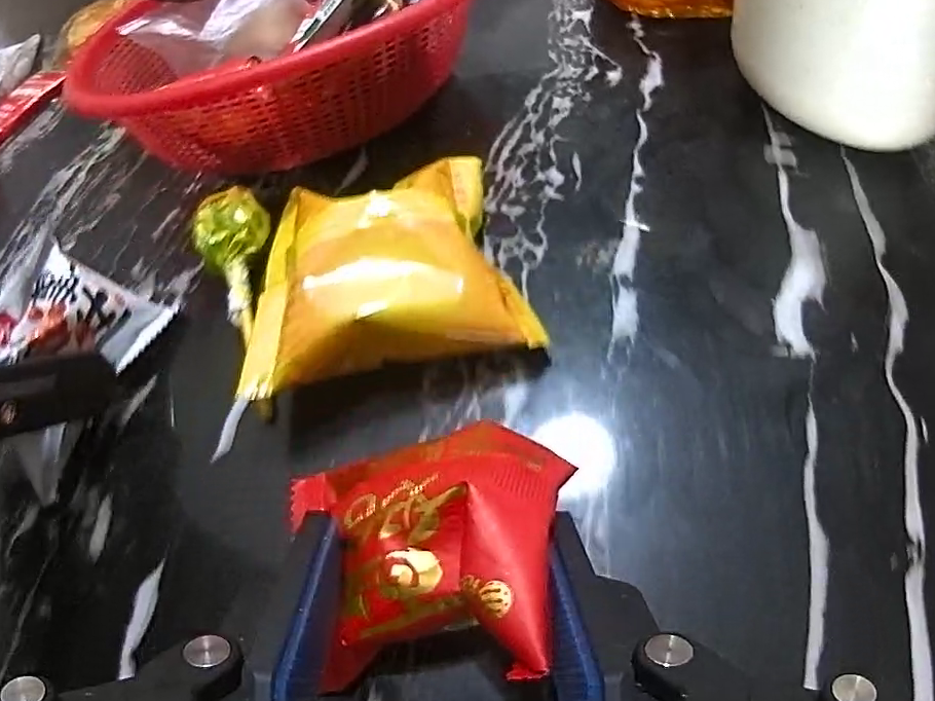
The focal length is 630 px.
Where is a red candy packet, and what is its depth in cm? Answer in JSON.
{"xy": [448, 522], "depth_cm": 10.9}
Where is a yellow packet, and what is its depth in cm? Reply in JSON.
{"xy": [385, 277], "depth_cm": 14.6}
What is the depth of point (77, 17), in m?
0.361
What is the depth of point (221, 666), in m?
0.073
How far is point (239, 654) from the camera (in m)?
0.076
